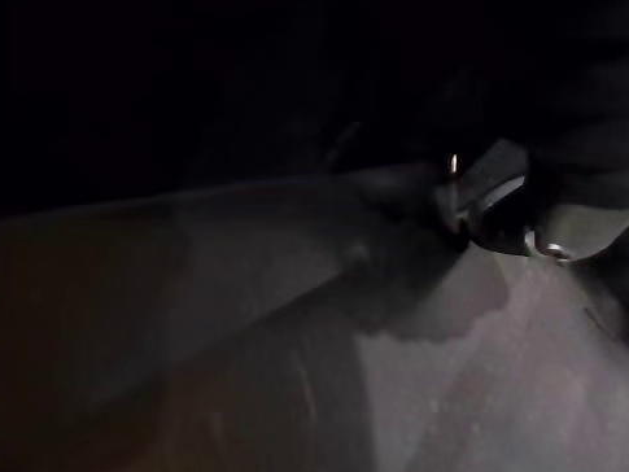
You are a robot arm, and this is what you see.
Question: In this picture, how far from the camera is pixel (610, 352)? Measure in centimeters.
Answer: Approximately 13 centimeters.

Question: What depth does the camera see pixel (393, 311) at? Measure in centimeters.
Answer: It's about 8 centimeters away.

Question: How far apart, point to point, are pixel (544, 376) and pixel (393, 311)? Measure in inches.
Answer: Roughly 2 inches in a straight line.

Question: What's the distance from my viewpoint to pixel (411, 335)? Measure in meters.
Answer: Pixel (411, 335) sits about 0.08 meters away.

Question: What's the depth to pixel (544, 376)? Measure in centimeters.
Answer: 10 centimeters, roughly.

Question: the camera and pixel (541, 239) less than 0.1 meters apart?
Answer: yes

